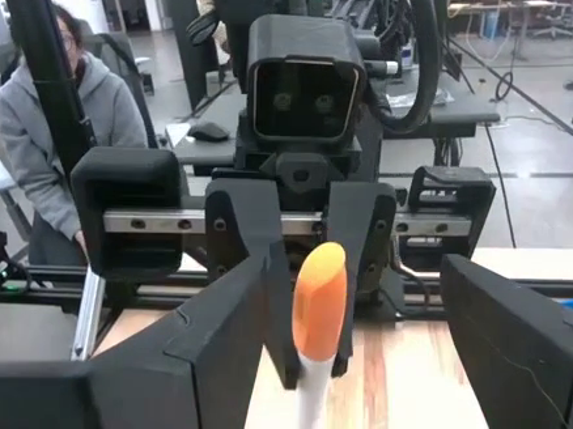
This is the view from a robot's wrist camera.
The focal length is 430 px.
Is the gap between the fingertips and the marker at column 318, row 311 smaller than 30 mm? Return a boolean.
true
